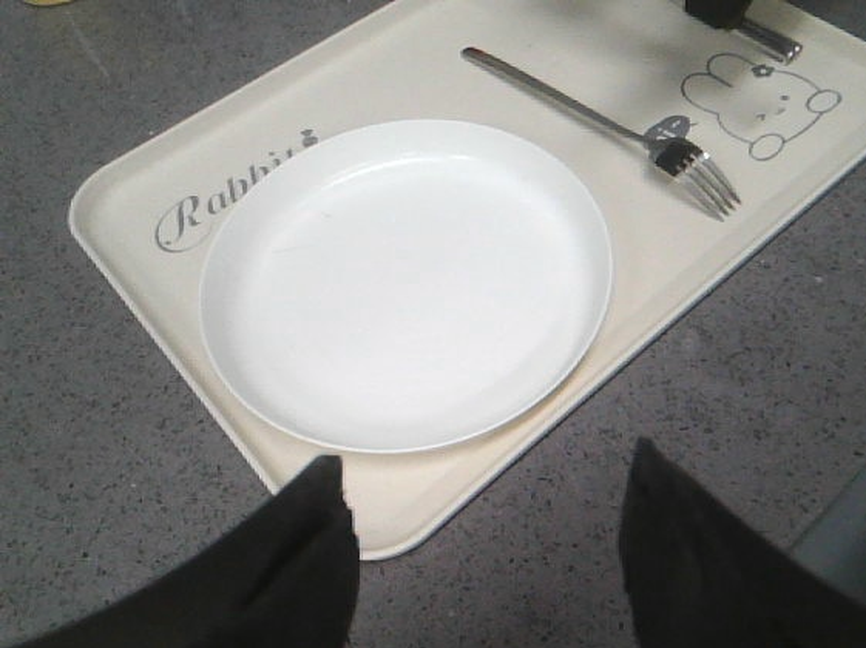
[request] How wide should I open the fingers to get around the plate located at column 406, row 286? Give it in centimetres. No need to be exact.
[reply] 18cm
